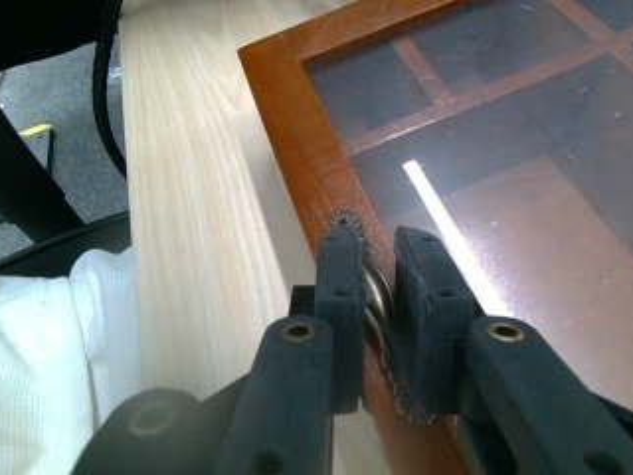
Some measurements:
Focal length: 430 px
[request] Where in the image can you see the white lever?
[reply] not in the image
